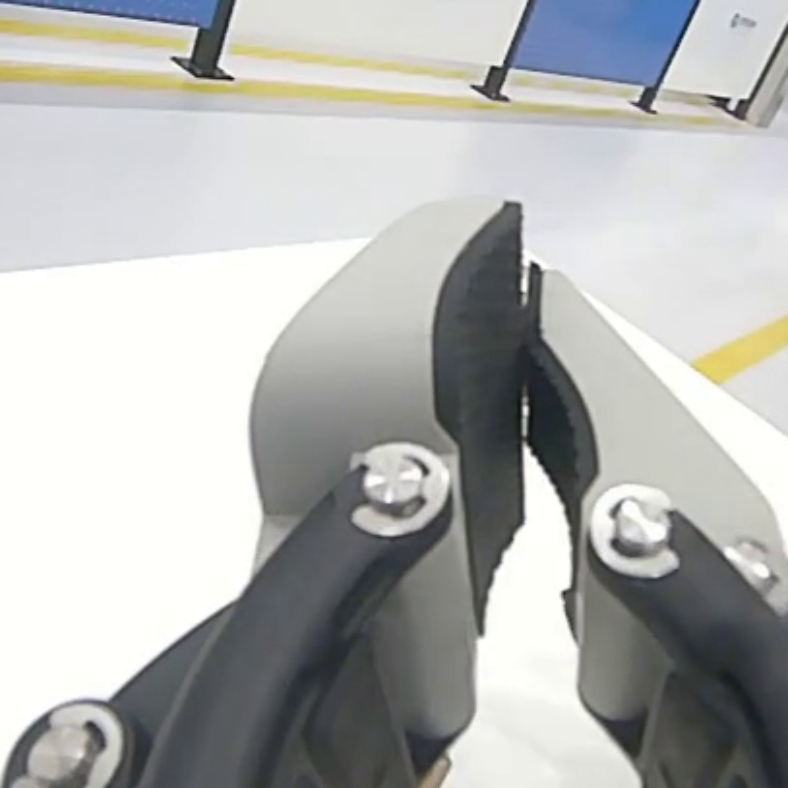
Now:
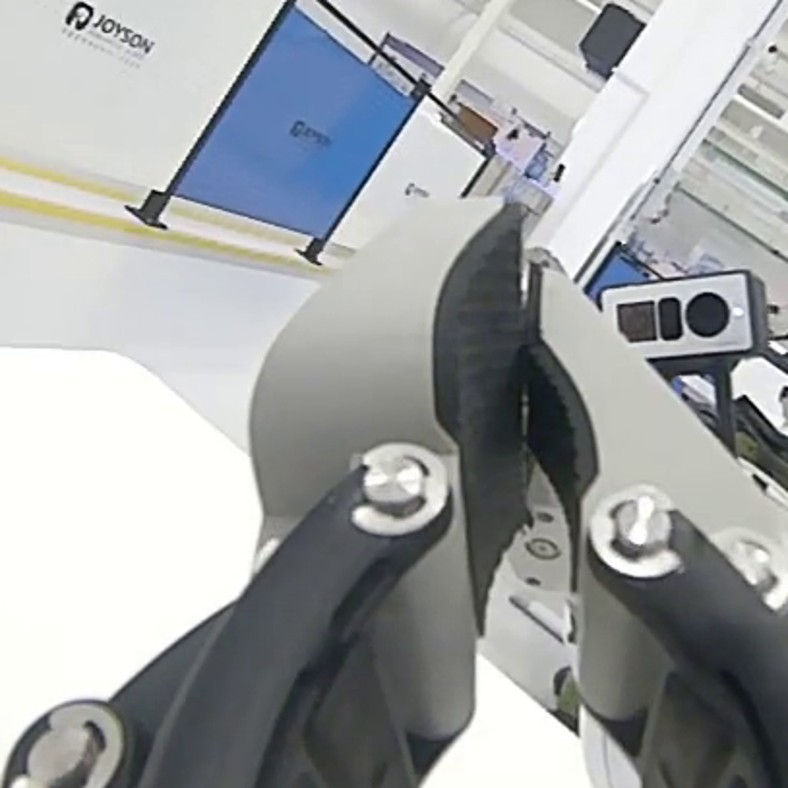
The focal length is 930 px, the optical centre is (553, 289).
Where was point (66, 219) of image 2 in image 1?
[423, 106]
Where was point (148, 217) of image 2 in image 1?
[491, 92]
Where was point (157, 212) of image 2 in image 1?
[498, 86]
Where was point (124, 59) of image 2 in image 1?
out of view
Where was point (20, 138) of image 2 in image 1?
[375, 37]
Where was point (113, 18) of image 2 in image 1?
out of view
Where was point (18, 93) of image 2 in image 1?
out of view
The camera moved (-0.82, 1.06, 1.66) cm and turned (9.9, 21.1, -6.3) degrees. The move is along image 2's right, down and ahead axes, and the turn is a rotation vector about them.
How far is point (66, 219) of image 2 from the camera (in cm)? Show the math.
In image 1: (423, 106)
Lens distortion: small
Corrected for the turn = (423, 106) rotated by (-9.9, -21.1, 6.3) degrees = (59, 223)
Shift in x = 59 - 66 = -7 px, too small to triangulate
Estimated depth: about 284.7 cm
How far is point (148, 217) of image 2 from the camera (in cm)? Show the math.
In image 1: (491, 92)
Lens distortion: small
Corrected for the turn = (491, 92) rotated by (-9.9, -21.1, 6.3) degrees = (143, 220)
Shift in x = 143 - 148 = -5 px, too small to triangulate
Estimated depth: about 347.2 cm
